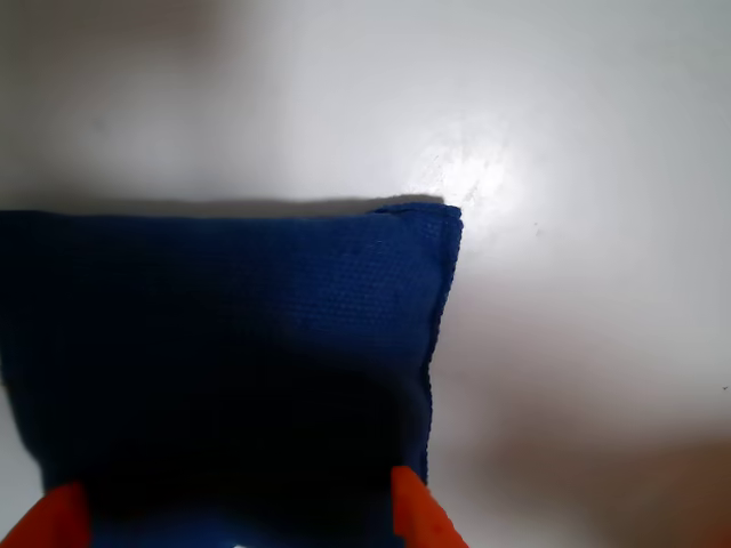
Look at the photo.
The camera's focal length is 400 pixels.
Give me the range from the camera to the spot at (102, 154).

8.4 cm

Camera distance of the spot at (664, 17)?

8.0 cm

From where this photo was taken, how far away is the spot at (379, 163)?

9.0 cm

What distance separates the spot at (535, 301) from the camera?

10.4 cm

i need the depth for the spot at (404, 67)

8.3 cm

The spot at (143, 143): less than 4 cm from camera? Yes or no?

no

